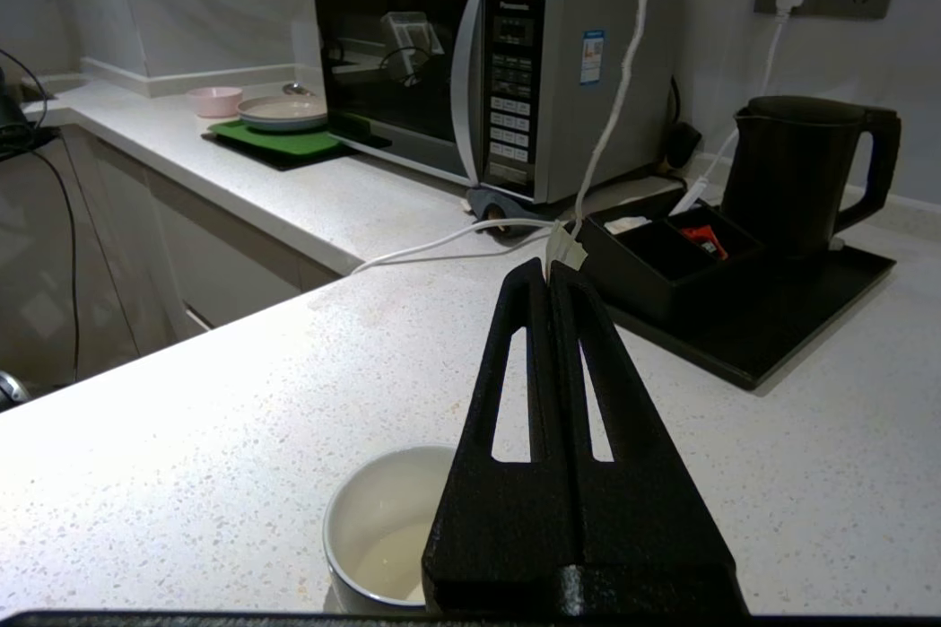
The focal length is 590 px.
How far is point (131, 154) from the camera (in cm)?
112.8
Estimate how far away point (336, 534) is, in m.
0.27
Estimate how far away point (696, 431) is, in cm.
45.8
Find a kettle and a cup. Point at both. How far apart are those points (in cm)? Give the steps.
Kettle: at (797, 175), depth: about 60.0 cm
Cup: at (379, 528), depth: about 28.6 cm
Offset in the image plane: about 43.9 cm
Depth offset = 60.0 - 28.6 = 31.4 cm
Distance = sqrt(offset in the image plane^2 + depth offset^2) = sqrt(43.9^2 + 31.4^2) = 54.0 cm
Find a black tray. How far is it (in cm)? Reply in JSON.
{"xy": [783, 326], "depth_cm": 56.2}
